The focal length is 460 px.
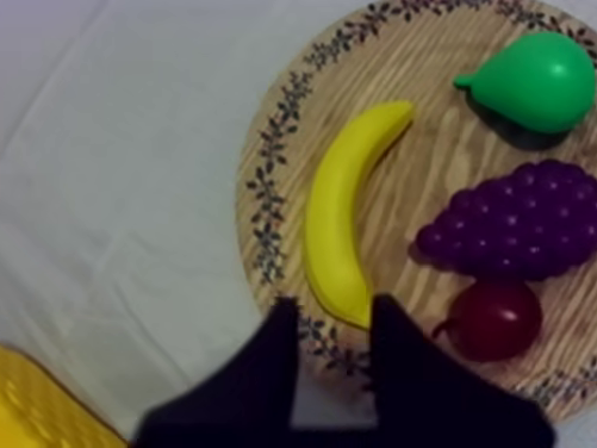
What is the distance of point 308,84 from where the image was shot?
1.083ft

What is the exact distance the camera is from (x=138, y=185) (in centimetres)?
36.6

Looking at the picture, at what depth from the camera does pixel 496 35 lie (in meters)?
0.307

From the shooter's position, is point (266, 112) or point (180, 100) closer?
point (266, 112)

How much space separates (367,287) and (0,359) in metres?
0.277

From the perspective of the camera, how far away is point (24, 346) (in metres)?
0.377

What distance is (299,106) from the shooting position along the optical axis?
328mm

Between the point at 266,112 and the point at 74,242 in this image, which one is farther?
the point at 74,242

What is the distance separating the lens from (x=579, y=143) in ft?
0.912

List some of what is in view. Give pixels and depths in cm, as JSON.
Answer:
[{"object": "banana", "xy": [344, 209], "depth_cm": 28.2}]

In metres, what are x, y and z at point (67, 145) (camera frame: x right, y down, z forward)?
(-0.223, -0.075, 0.398)

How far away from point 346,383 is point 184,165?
20.6 centimetres

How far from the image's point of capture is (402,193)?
1.007ft

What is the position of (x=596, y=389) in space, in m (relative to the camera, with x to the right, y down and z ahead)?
(0.189, 0.106, 0.235)

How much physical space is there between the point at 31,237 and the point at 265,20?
0.968ft

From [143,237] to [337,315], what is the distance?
0.172 meters

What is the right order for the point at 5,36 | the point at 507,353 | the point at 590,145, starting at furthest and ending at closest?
the point at 5,36 → the point at 590,145 → the point at 507,353

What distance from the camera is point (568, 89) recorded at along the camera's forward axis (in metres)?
0.237
